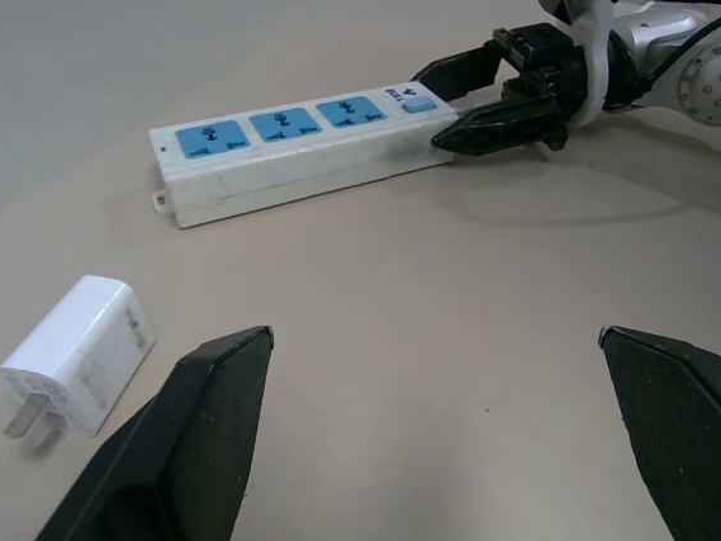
In the real world, how wide is the charger? Answer: I'd put it at 39 millimetres.
Depth reading at the charger? Answer: It's roughly 163 millimetres from the lens.
Estimate how far from the lens the power strip is. Answer: That's 270 millimetres.
